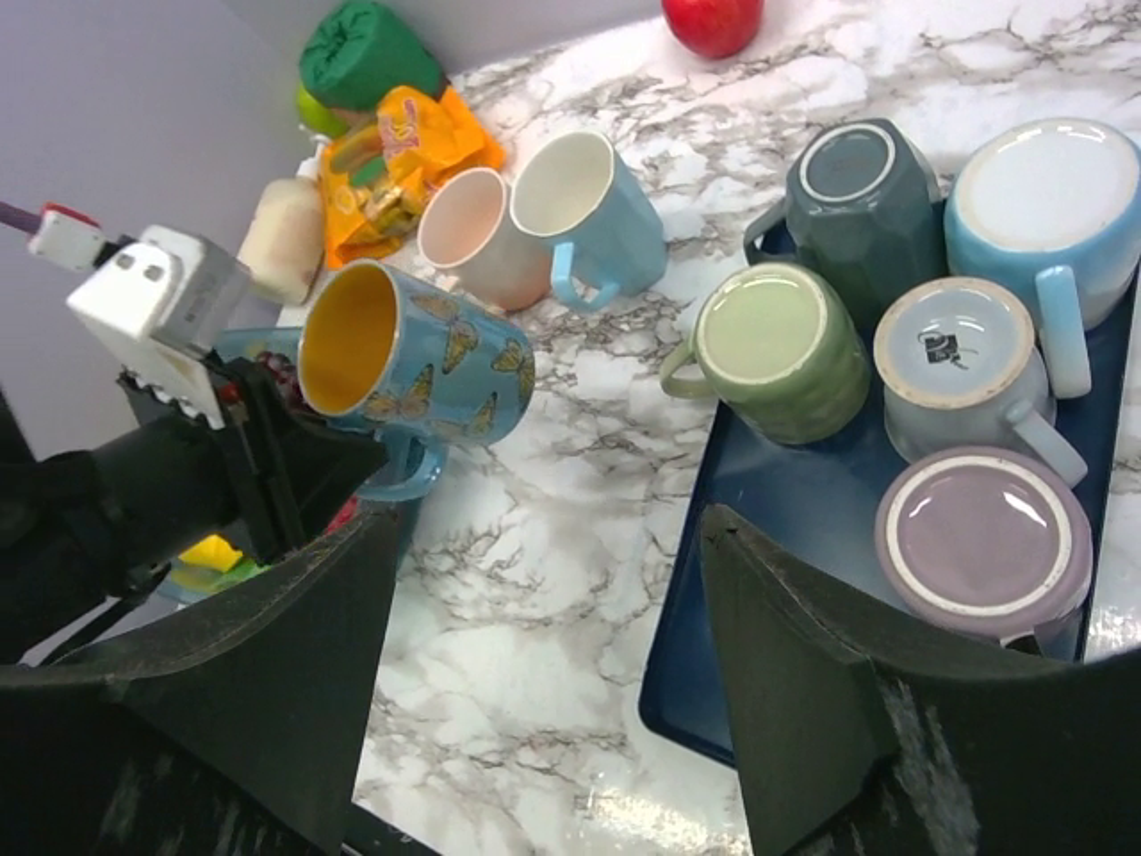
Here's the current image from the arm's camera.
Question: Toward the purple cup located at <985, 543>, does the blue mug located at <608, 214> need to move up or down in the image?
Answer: down

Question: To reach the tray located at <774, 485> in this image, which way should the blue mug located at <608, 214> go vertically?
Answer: down

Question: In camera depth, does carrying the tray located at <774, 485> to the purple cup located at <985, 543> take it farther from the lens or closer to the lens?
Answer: closer

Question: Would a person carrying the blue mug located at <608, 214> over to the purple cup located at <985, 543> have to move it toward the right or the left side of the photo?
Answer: right

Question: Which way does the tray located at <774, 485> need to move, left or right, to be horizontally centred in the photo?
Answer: left

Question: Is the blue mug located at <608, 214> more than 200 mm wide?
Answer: No.

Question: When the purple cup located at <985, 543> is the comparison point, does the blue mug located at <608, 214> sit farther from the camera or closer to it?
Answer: farther

